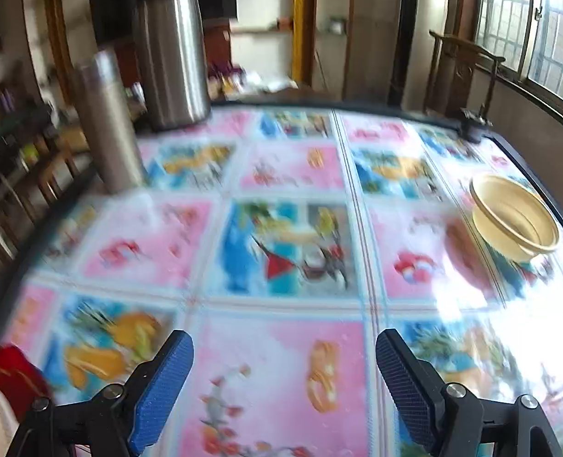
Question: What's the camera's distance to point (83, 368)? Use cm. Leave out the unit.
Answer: 16.8

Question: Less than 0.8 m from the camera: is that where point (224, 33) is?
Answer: No.

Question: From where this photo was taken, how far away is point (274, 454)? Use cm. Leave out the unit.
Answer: 13.7

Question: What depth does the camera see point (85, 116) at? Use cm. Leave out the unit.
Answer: 25.5

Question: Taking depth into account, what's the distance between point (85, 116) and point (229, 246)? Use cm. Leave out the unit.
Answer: 23.6

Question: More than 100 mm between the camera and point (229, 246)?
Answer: Yes.

